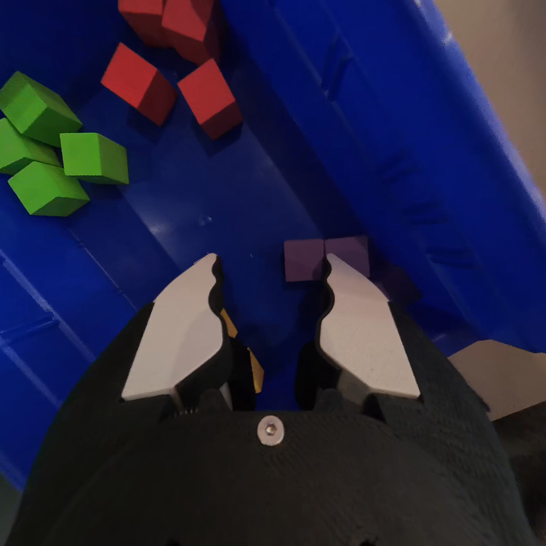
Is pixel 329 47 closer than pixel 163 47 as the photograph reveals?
Yes

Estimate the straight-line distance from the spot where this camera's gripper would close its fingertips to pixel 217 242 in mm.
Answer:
52

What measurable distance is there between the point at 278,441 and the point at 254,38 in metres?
0.19

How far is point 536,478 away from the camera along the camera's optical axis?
0.714 feet

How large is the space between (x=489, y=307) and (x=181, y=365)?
5.01 inches

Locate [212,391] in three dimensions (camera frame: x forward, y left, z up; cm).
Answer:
(6.0, 1.6, -3.1)

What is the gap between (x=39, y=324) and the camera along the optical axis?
0.13 metres

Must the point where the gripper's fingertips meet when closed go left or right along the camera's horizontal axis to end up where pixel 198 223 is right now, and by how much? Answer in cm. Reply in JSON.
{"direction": "left", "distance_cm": 5.5}

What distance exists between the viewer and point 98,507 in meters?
0.04

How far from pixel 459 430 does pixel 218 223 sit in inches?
6.37

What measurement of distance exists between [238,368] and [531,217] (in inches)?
6.40

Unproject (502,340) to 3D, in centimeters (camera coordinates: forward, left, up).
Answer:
(10.8, -10.8, -3.2)

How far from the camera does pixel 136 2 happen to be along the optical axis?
0.12m

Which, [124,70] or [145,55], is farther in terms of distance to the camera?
[145,55]

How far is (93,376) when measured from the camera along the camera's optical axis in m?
0.06

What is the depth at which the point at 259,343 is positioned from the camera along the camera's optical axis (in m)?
0.18

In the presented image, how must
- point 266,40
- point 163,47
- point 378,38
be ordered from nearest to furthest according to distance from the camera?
point 378,38 → point 266,40 → point 163,47

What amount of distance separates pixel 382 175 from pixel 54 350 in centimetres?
19.7

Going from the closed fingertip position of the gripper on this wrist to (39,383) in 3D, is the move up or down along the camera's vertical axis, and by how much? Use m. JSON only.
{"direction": "down", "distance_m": 0.066}

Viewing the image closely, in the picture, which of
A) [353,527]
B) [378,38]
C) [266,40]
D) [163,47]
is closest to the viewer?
[353,527]

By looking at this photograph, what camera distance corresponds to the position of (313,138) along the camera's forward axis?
14.4 centimetres

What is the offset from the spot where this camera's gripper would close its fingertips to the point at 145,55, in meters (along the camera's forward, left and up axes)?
(0.008, 0.084, 0.134)

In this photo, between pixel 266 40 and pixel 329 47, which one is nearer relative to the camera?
pixel 329 47

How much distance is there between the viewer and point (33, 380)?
0.377ft

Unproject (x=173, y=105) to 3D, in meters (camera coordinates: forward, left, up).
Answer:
(0.156, 0.068, 0.114)

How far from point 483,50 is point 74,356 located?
309 mm

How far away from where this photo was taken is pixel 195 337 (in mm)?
76
